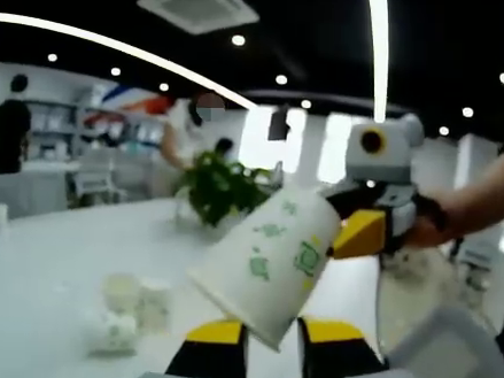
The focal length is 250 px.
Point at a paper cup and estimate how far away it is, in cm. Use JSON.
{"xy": [261, 272], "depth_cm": 10.9}
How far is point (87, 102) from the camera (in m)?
3.447
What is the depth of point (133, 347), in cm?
28.6
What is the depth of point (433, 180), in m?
4.121
